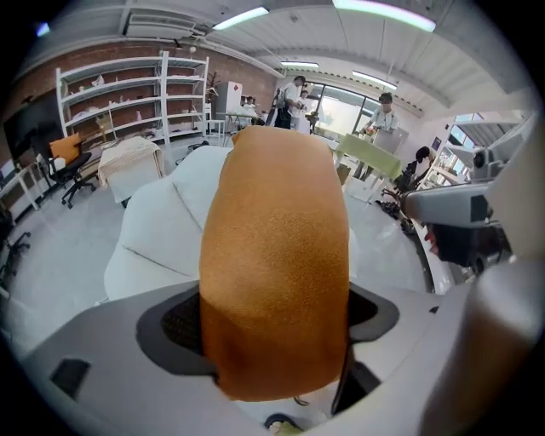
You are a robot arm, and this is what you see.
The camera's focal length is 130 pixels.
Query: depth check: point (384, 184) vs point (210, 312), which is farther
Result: Point (384, 184).
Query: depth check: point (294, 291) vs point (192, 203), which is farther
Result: Point (192, 203).
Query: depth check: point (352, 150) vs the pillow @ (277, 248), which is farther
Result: Point (352, 150).
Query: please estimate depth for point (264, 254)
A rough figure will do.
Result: 5 inches.
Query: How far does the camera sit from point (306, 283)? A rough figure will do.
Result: 5 inches.
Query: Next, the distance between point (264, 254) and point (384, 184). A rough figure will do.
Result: 82 inches.
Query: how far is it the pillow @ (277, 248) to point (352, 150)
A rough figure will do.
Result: 74 inches.
